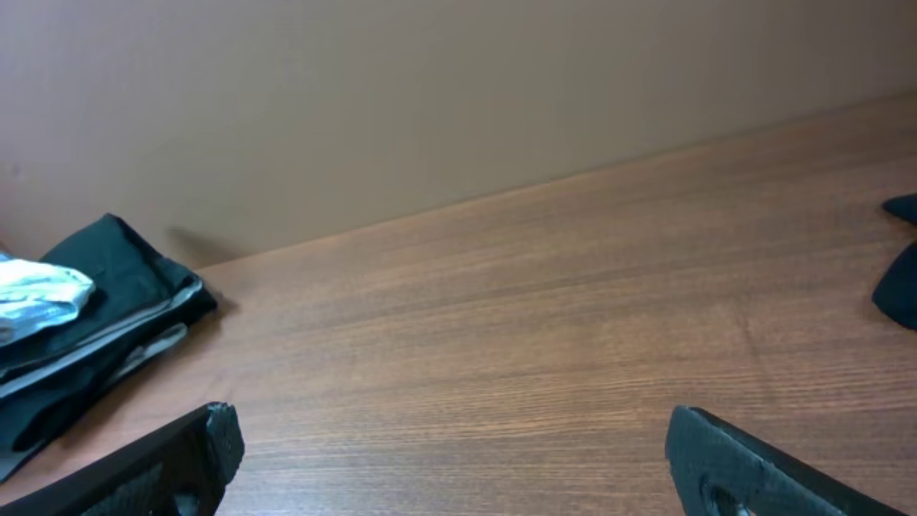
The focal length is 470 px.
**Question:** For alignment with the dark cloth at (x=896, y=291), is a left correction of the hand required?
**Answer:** no

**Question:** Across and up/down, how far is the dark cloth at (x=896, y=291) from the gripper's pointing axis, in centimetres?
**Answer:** 27.8 centimetres to the right; 7.0 centimetres down

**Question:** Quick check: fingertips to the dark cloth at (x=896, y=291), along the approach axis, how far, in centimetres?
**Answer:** 18.6 centimetres

